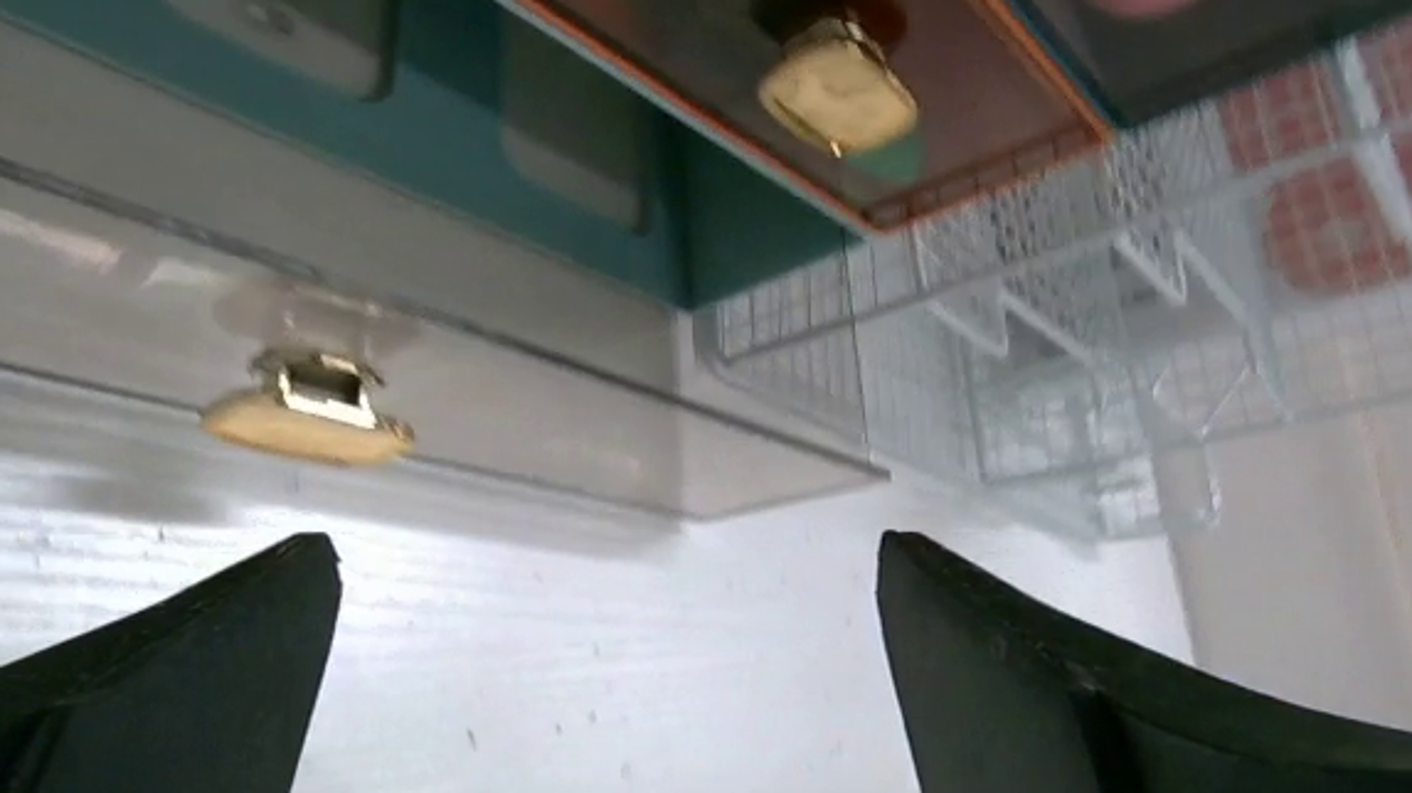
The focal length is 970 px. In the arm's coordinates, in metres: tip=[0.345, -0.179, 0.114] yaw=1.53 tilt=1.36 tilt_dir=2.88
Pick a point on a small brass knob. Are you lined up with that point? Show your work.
Small brass knob: at (311, 405)
Spot straight below the gripper: (287, 643)
Gap right in the picture ≈ -0.026 m, ignoring height (the point only appears right of the landing spot because of the viewpoint)
Gap up in the picture ≈ 0.033 m
Picture right, in the arm's axes = (cos(yaw), sin(yaw)) = (cos(1.53), sin(1.53)) = (0.041, 0.999)
Picture up, in the arm's axes = (-sin(yaw), cos(yaw)) = (-0.999, 0.041)
Move = gap right × picture right + gap up × picture up = -0.026 × (0.041, 0.999) + 0.033 × (-0.999, 0.041) = (-0.034, -0.025) m
Goal = tip + move = (0.345, -0.179) + (-0.034, -0.025) = (0.311, -0.204) m
Length of the move = √((-0.034)² + (-0.025)²) = 0.042 m
Lined up (within 0.02 m)? 0.042 ≥ 0.02, so no
